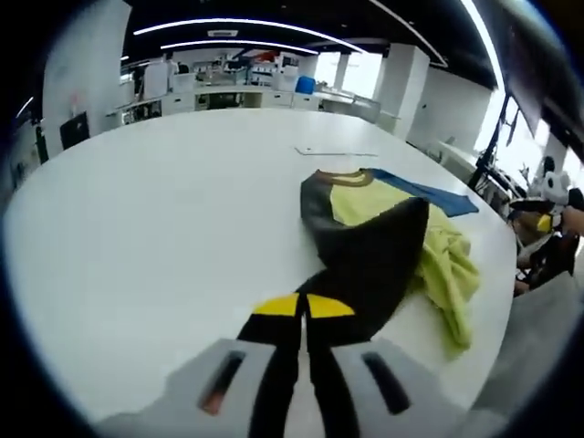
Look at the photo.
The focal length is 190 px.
- For this photo, is the surface at <380, 150> or the round white table near <164, 228> closer to the camera?
- The round white table near <164, 228>
- How far is the surface at <316, 120> from where the picture was taken?
- 80 centimetres
- From the camera's viewpoint, is the surface at <401, 149> closer in than the surface at <340, 80>? Reply YES or NO.
- YES
